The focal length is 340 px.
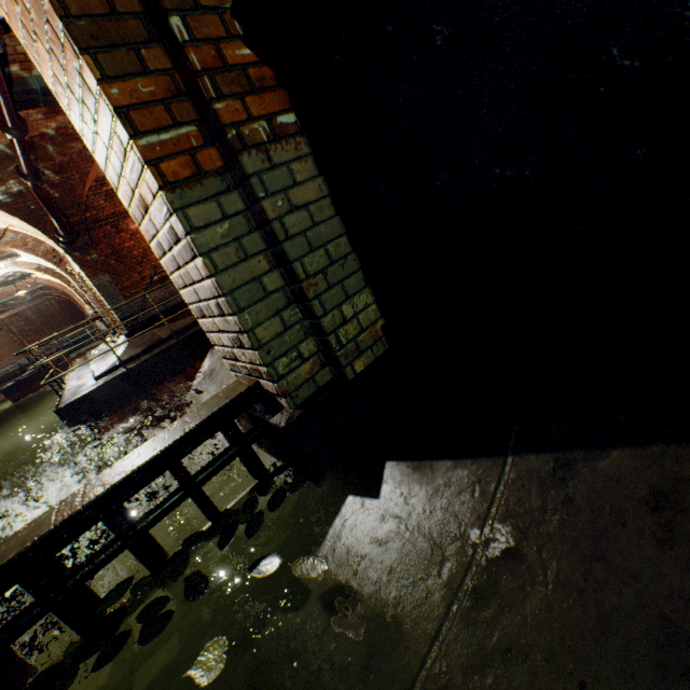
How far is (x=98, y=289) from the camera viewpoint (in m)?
9.15

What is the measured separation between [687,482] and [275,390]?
1.50 metres

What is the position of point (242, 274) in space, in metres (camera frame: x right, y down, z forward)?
(-0.46, -0.32, 1.54)

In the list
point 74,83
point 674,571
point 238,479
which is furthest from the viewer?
point 238,479

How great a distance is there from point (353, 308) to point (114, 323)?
13751 mm

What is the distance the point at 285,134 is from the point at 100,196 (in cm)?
1050

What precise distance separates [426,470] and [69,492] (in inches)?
856

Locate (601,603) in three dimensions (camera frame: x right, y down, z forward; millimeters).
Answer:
(642, 648, 865)

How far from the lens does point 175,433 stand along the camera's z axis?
1.67m

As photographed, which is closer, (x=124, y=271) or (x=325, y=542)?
(x=325, y=542)

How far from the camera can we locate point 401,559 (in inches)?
48.7

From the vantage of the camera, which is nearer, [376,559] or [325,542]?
[376,559]

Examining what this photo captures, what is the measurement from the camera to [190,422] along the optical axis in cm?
172

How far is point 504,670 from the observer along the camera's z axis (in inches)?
34.6

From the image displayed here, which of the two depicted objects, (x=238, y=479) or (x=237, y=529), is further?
(x=238, y=479)

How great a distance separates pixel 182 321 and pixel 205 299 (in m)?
9.14

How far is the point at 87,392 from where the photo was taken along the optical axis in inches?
291

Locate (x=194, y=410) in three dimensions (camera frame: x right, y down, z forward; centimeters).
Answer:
(-80, 35, 184)

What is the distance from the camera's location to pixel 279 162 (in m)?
1.47

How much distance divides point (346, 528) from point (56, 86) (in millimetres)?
2339

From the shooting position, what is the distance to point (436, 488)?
4.38 feet

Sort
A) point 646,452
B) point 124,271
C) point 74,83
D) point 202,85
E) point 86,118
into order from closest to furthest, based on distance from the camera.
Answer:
point 646,452
point 202,85
point 74,83
point 86,118
point 124,271

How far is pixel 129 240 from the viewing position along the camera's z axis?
9.71m
